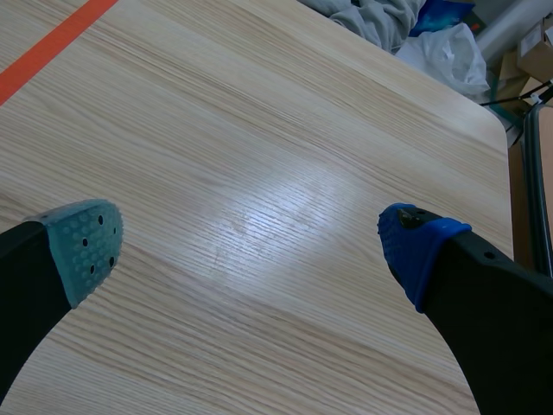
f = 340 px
Operator: Say the depth of the spot at pixel column 139, row 118.
[A] 110 in [B] 53 in [C] 25 in [D] 12 in
Robot: [D]
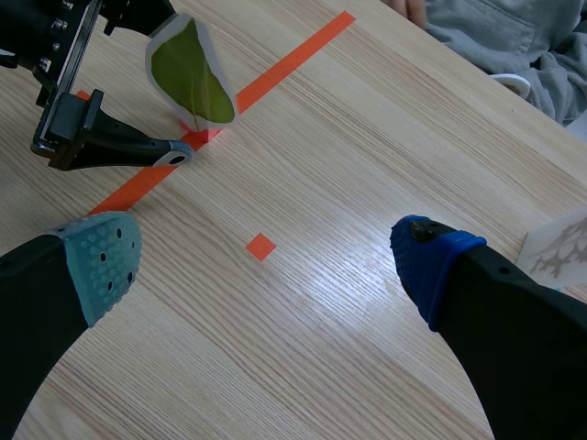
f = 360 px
Operator: Say the depth of the spot at pixel column 539, row 49.
[A] 26 in [B] 13 in
Robot: [A]
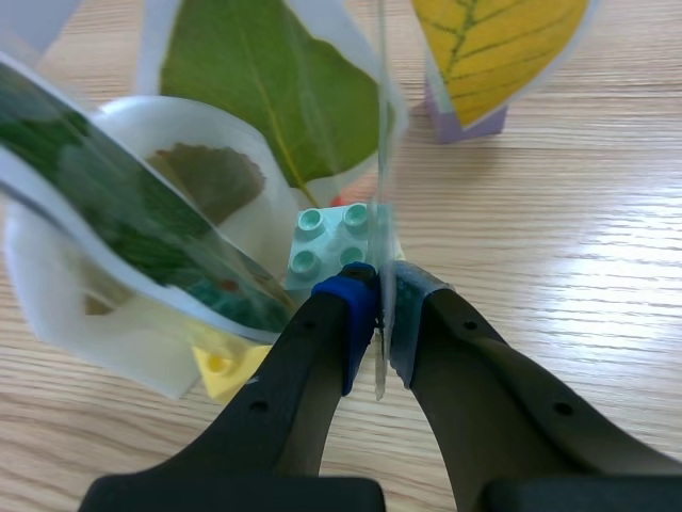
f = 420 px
Operator: Say the depth of the spot at pixel column 340, row 415.
[A] 1 in [B] 4 in [C] 2 in [D] 6 in
Robot: [D]
